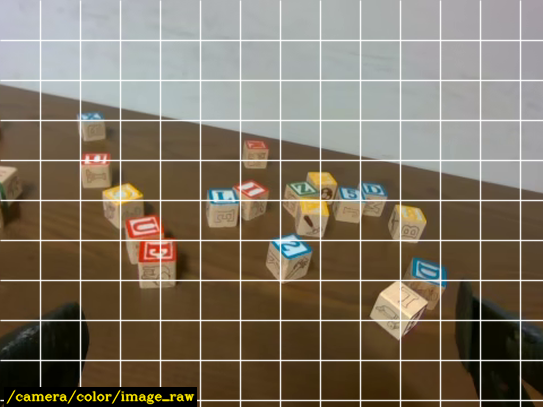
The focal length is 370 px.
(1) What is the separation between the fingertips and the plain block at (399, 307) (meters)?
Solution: Straight-line range from the fingertips to the plain block at (399, 307): 0.233 metres.
